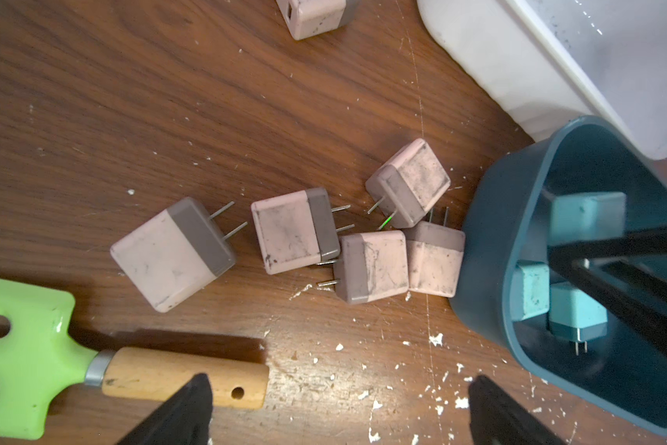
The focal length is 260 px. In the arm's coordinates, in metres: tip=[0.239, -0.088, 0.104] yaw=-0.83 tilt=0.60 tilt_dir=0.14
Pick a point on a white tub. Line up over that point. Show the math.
White tub: pixel (549, 63)
Going straight down, the gripper lands at: (290, 309)
Error right in the image ≈ 0.153 m
Error up in the image ≈ 0.148 m
Image right, in the arm's axes = (cos(yaw), sin(yaw)) = (cos(-0.83), sin(-0.83)) = (0.675, -0.738)
Image up, in the arm's axes = (-sin(yaw), cos(yaw)) = (0.738, 0.675)
Move = error right × image right + error up × image up = 0.153 × (0.675, -0.738) + 0.148 × (0.738, 0.675) = (0.212, -0.013) m
Goal = tip + move = (0.239, -0.088) + (0.212, -0.013) = (0.451, -0.101) m
Length of the move = √(0.212² + (-0.013)²) = 0.212 m
Lined up to begin with (within 0.02 m)? 0.212 ≥ 0.02, so no
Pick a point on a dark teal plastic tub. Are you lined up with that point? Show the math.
Dark teal plastic tub: pixel (624, 377)
Going straight down, the gripper lands at: (290, 309)
Error right in the image ≈ 0.309 m
Error up in the image ≈ -0.082 m
Image right, in the arm's axes = (cos(yaw), sin(yaw)) = (cos(-0.83), sin(-0.83)) = (0.675, -0.738)
Image up, in the arm's axes = (-sin(yaw), cos(yaw)) = (0.738, 0.675)
Move = error right × image right + error up × image up = 0.309 × (0.675, -0.738) + (-0.082) × (0.738, 0.675) = (0.148, -0.283) m
Goal = tip + move = (0.239, -0.088) + (0.148, -0.283) = (0.387, -0.371) m
Length of the move = √(0.148² + (-0.283)²) = 0.319 m
Lined up (within 0.02 m)? 0.319 ≥ 0.02, so no
